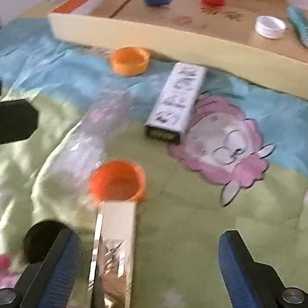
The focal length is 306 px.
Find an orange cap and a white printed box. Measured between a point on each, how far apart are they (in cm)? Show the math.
Orange cap: at (118, 183), depth ≈ 17.5 cm
White printed box: at (177, 104), depth ≈ 20.7 cm
Difference across the image ≈ 6.3 cm
Depth difference = 20.7 - 17.5 = 3.2 cm
Straight-line distance = √(difference across the image² + depth difference²) = √(6.3² + 3.2²) = 7.1 cm
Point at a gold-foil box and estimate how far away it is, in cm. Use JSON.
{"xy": [113, 264], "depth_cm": 13.1}
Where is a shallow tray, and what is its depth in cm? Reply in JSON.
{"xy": [206, 49], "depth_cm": 23.2}
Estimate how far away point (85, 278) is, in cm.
14.4
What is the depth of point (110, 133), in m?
0.191
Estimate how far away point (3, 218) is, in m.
0.165
